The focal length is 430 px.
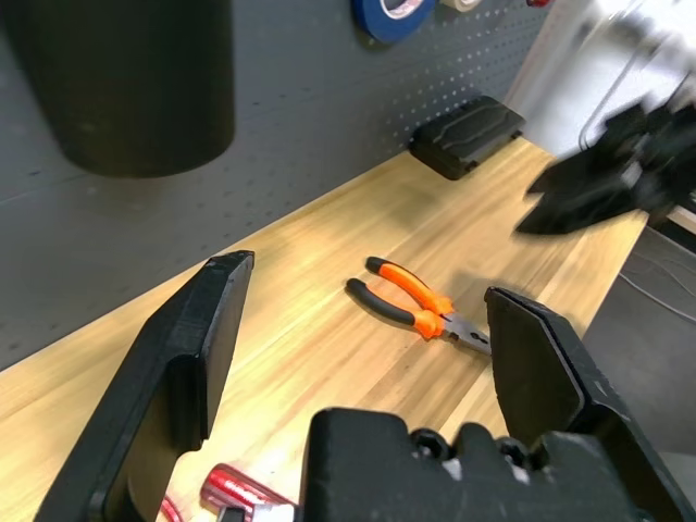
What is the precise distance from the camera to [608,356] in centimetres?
112.2

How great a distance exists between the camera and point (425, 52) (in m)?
0.47

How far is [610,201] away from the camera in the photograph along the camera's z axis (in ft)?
0.91

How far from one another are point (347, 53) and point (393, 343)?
0.818ft

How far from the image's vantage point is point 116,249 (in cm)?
28.3

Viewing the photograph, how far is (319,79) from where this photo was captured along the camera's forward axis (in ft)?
1.17

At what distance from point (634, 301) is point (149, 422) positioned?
4.924 ft

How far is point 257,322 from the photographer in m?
0.36

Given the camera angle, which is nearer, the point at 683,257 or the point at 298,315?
the point at 298,315

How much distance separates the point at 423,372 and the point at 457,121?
36.3 centimetres

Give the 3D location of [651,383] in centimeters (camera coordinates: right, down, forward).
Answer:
(78.9, 30.9, 108.0)

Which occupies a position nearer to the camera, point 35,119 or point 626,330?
point 35,119

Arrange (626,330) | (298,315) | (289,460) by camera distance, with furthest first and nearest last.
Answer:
(626,330) > (298,315) > (289,460)

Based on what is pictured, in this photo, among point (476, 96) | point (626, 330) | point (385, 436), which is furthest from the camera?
point (626, 330)

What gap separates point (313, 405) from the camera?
1.036 ft

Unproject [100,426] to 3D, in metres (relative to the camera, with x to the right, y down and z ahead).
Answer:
(-0.038, 0.026, 0.067)

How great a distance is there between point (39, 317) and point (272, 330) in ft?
0.53

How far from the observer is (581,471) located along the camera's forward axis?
0.06 metres

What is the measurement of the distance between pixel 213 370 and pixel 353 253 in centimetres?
34.0

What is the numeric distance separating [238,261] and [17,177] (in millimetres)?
171

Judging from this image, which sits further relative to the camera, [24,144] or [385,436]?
[24,144]

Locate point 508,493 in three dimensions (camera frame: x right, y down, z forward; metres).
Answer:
(0.022, 0.031, 0.057)

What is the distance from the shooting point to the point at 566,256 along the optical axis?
458 millimetres
